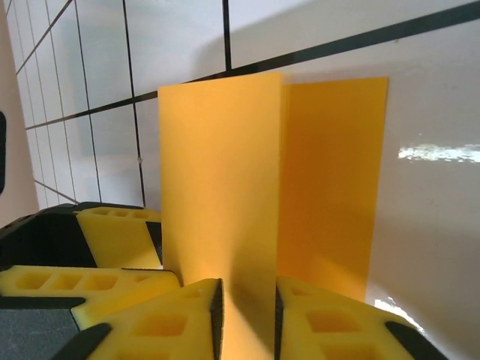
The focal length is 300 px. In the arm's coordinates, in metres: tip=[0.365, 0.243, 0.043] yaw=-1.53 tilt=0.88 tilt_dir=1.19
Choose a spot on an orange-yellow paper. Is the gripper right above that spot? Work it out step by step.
Orange-yellow paper: at (220, 127)
Where the gripper would land: (246, 292)
Offset right in the image ≈ -0.009 m
Offset up in the image ≈ 0.051 m
Image right, in the arm's axes = (cos(yaw), sin(yaw)) = (cos(-1.53), sin(-1.53)) = (0.041, -0.999)
Image up, in the arm's axes = (-sin(yaw), cos(yaw)) = (0.999, 0.041)
Move = offset right × image right + offset up × image up = -0.009 × (0.041, -0.999) + 0.051 × (0.999, 0.041) = (0.051, 0.011) m
New position = tip + move = (0.365, 0.243) + (0.051, 0.011) = (0.416, 0.254) m
Distance to move = √(0.051² + 0.011²) = 0.052 m
Lined up (within 0.02 m)? 0.052 ≥ 0.02, so no
